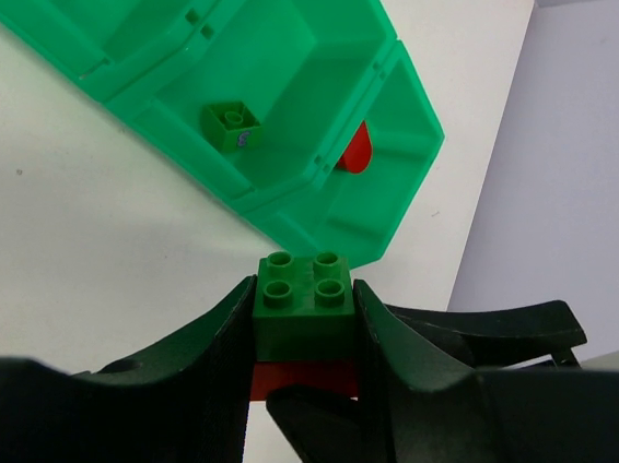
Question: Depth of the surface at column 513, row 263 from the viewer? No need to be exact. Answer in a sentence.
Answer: I'd estimate 0.65 m.

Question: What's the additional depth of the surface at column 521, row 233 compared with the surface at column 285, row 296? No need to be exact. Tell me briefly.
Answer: Around 0.52 m deeper.

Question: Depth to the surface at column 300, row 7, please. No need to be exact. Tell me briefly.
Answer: Close to 0.34 m.

